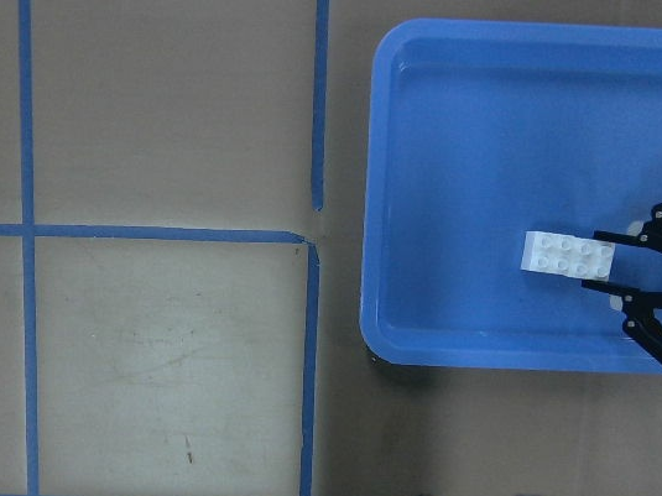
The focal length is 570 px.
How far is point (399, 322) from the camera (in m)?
0.487
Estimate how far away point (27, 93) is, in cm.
46.8
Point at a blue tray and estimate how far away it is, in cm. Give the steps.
Position in the image: (512, 129)
Endpoints: (518, 368), (534, 25)
Size in the image = √((534 - 518)² + (368 - 25)²) = 343 px
Actual size ≈ 26.3 cm
Depth = focal length · actual size / size in the image = 570 · 26.3 / 343 = 43.7 cm
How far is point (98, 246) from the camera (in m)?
0.482
